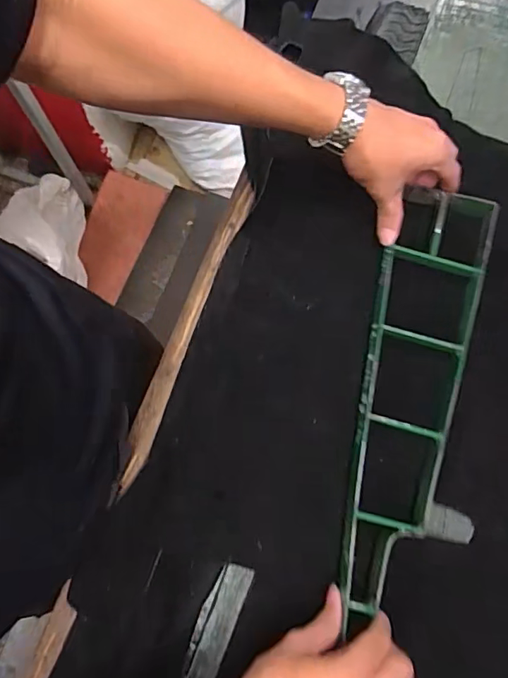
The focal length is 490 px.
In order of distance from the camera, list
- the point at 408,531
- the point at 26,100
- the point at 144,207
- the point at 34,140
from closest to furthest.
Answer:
1. the point at 408,531
2. the point at 26,100
3. the point at 144,207
4. the point at 34,140

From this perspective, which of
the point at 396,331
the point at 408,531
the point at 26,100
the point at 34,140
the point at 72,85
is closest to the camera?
the point at 72,85

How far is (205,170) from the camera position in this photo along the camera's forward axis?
162.9 cm

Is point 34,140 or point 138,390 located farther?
point 34,140

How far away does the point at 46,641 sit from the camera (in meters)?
0.453

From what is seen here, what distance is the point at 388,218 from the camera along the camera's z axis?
481 millimetres

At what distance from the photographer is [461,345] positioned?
0.469 m

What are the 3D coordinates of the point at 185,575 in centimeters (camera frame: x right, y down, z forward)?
(-6.4, 22.4, 45.8)

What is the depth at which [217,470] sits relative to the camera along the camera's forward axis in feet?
1.583

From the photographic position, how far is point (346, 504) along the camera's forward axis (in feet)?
1.438

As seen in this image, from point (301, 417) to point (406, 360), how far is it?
115mm

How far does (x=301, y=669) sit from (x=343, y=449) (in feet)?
0.606

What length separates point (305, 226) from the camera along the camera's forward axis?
1.777ft

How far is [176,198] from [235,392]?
1.163 metres

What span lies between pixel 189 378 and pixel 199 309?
0.244ft

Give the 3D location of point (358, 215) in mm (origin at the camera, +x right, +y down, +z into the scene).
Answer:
(112, -132, 534)

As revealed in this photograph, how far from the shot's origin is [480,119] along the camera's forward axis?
0.565 meters

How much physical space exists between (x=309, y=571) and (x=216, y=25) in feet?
1.455

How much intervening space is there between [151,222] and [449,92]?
109.6cm

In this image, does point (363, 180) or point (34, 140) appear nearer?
point (363, 180)

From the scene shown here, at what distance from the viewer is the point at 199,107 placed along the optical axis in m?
0.373

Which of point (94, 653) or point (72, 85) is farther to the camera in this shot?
point (94, 653)

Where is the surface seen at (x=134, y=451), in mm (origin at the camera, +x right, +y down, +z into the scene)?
(-119, 113, 487)
